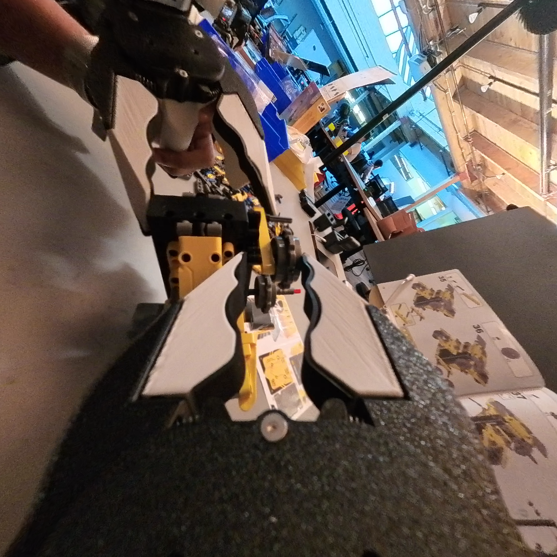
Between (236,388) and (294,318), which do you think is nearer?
(236,388)

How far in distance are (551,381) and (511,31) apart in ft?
19.967

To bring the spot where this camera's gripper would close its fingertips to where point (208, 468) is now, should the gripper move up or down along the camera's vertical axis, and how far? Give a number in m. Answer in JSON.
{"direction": "down", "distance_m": 0.052}

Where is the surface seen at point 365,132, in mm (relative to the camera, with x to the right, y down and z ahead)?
(550, -926, 1484)

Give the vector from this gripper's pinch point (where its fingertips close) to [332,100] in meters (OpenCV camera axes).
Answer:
(0.256, -0.824, 0.948)

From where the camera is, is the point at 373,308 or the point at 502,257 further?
the point at 502,257

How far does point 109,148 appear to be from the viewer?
0.289 m

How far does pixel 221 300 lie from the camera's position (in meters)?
0.095

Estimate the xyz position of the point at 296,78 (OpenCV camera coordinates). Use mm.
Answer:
(252, -2789, 3254)

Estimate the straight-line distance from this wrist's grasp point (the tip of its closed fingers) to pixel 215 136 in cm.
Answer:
13.1

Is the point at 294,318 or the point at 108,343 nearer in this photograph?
the point at 108,343

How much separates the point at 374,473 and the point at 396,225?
2400 mm

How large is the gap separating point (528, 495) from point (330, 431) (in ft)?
1.043

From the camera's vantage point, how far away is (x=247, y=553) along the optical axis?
37mm

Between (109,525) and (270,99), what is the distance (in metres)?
0.819

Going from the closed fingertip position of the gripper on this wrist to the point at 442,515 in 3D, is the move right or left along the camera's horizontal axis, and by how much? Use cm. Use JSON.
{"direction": "right", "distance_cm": 2.8}

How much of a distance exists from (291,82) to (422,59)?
5.546m

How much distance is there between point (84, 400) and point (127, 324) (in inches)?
2.59

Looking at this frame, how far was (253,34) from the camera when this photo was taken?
1.952 meters

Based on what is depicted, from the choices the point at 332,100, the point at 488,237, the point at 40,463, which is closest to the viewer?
the point at 40,463

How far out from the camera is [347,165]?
2.881 m

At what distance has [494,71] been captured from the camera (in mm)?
4062

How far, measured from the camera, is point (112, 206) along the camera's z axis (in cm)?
25.7

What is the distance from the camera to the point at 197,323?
8.4 centimetres

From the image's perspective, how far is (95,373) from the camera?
7.06 inches

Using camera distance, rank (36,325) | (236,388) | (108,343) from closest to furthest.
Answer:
(236,388) < (36,325) < (108,343)

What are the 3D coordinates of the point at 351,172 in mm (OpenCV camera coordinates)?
(852, -1233, 2717)
